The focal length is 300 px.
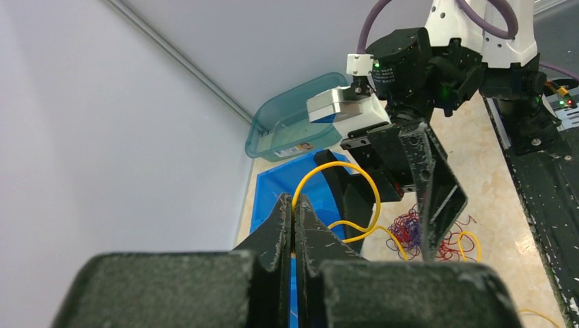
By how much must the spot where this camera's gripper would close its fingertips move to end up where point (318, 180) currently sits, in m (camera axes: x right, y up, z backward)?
(0.065, -0.024, -0.643)

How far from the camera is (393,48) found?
0.995 ft

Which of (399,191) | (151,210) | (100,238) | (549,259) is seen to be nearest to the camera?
(399,191)

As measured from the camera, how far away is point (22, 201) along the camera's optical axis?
1.785ft

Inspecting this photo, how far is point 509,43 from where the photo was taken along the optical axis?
0.45 metres

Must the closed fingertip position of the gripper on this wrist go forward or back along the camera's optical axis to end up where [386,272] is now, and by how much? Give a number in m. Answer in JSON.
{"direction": "back", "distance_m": 0.116}

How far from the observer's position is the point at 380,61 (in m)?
0.30

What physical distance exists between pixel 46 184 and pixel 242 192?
53.1 centimetres

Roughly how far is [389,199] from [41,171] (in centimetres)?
65.8

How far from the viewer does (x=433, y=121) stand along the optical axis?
689mm

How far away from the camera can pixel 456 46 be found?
0.34m

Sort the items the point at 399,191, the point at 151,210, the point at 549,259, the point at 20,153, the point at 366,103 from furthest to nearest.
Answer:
the point at 151,210, the point at 20,153, the point at 549,259, the point at 399,191, the point at 366,103

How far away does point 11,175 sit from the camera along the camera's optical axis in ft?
1.78

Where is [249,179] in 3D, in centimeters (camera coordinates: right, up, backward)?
(-15.5, -5.3, -102.4)

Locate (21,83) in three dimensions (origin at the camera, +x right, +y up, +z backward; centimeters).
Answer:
(-55.5, 16.5, -59.3)

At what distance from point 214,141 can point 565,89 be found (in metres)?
0.88

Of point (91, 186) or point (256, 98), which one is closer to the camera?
point (91, 186)

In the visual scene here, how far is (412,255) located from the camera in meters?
0.56

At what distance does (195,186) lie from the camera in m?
0.86

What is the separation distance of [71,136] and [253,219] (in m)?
0.44

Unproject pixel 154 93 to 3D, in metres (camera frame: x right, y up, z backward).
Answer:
(-0.398, 0.201, -0.835)

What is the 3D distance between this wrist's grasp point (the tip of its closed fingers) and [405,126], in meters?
0.16

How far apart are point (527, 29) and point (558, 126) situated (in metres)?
0.20

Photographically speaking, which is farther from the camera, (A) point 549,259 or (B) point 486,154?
(B) point 486,154

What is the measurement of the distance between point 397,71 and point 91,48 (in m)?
0.76

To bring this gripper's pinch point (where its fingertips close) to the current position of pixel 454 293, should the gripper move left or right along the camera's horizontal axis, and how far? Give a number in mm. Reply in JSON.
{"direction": "right", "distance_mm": 17}
